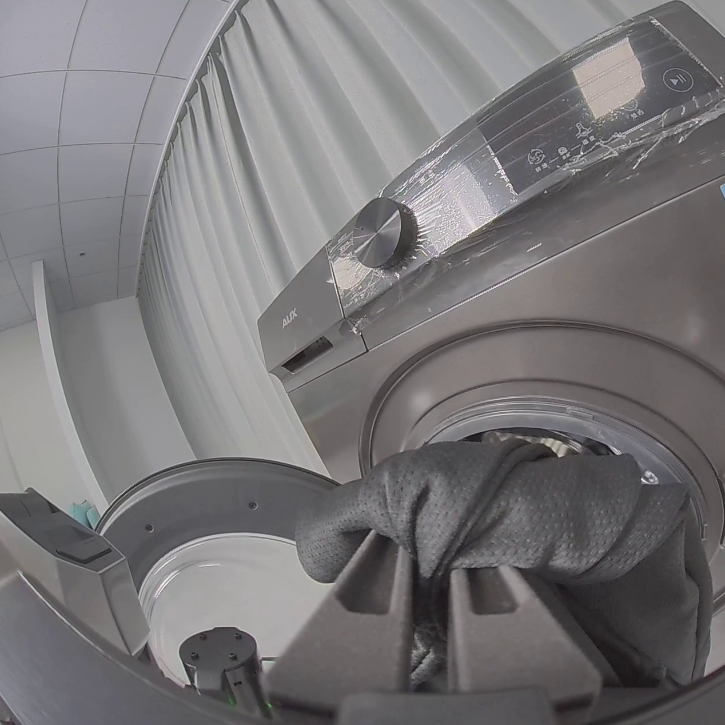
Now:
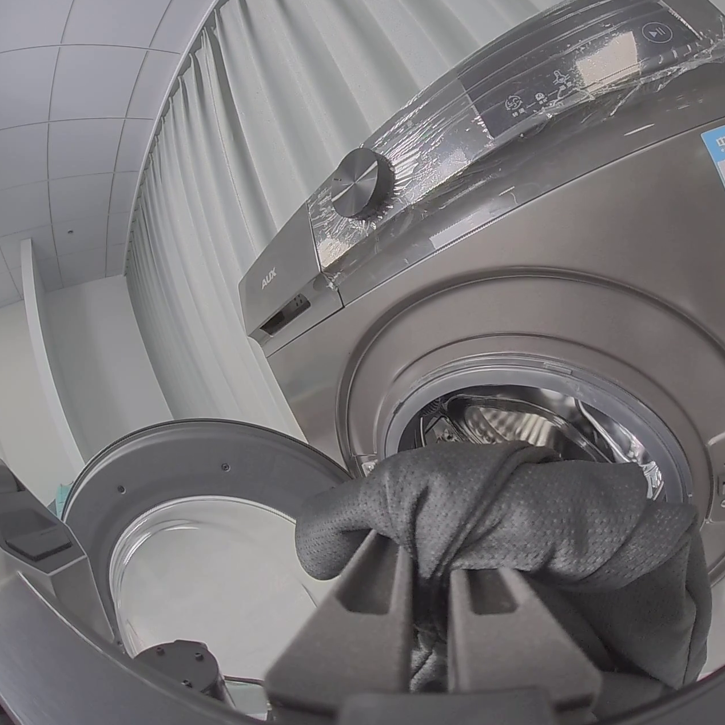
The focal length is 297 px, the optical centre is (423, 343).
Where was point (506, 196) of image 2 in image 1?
[530, 252]
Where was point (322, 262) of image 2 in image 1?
[346, 308]
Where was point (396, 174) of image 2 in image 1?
[419, 225]
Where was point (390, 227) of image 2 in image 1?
[414, 277]
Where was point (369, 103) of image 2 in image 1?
[379, 133]
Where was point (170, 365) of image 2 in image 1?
[183, 387]
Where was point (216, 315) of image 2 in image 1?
[229, 340]
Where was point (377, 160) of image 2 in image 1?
[399, 210]
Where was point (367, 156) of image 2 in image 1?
[389, 205]
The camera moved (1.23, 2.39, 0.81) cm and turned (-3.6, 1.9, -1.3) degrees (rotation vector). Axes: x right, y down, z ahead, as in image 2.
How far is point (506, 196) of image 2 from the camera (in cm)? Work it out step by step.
In image 1: (530, 252)
Lens distortion: too large to triangulate
Estimated depth ≈ 17.8 cm
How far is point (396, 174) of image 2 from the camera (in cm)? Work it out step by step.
In image 1: (419, 225)
Lens distortion: too large to triangulate
Estimated depth ≈ 20.9 cm
